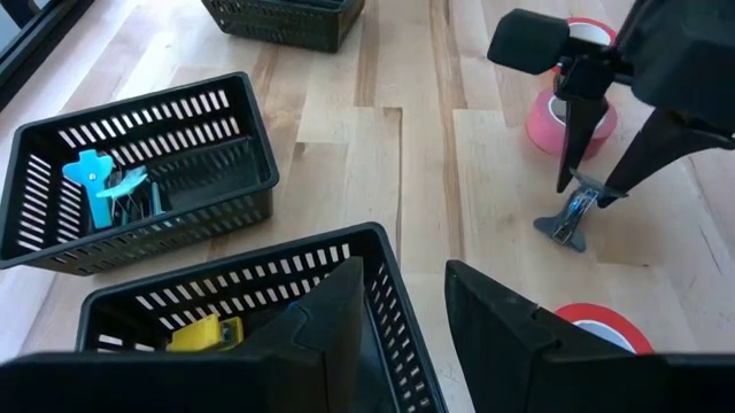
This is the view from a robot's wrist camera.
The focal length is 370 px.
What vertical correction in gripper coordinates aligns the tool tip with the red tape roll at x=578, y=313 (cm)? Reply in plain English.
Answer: The gripper's vertical error to the red tape roll at x=578, y=313, expressed in its own frame, is 7.2 centimeters down.
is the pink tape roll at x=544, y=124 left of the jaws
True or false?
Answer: false
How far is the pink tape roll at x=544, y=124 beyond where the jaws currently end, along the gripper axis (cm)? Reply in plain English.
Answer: In the gripper's forward direction, the gap from the tips to the pink tape roll at x=544, y=124 measures 19.8 centimeters.
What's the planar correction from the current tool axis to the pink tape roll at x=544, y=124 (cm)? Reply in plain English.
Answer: Aligning the claw with the pink tape roll at x=544, y=124 in gripper coordinates takes 12.5 centimeters to the right and 2.0 centimeters up.
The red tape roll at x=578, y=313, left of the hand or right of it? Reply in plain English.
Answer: The red tape roll at x=578, y=313 lies to the gripper's right.
